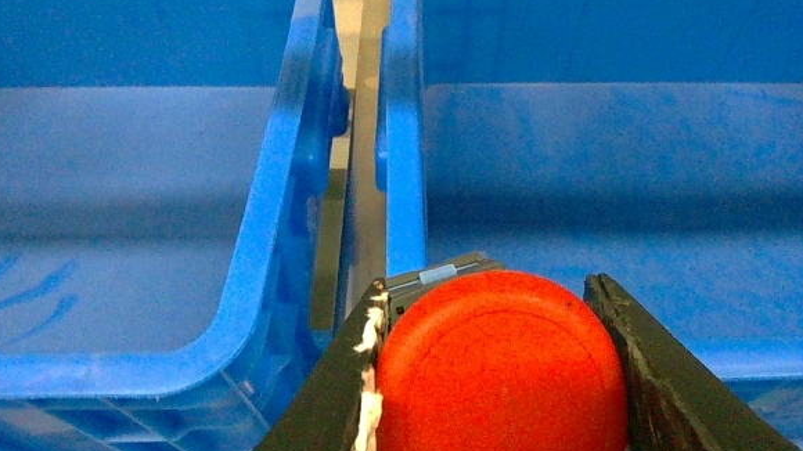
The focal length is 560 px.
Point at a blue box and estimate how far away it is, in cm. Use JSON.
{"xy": [168, 97], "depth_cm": 47.8}
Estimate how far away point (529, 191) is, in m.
0.435
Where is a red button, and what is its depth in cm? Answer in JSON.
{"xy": [503, 381], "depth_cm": 7.6}
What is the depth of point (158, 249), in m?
0.396
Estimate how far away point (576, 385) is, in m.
0.077
